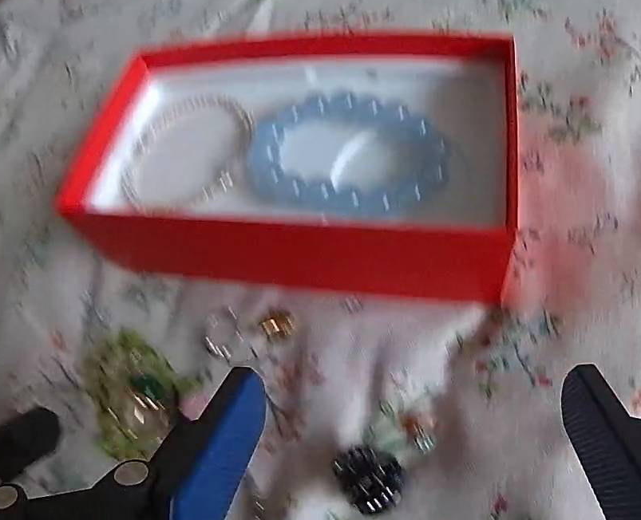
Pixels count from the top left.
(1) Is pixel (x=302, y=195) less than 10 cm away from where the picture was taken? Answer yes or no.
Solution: no
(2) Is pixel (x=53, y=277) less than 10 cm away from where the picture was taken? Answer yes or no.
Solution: no
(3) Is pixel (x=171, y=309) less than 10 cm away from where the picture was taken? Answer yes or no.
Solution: no
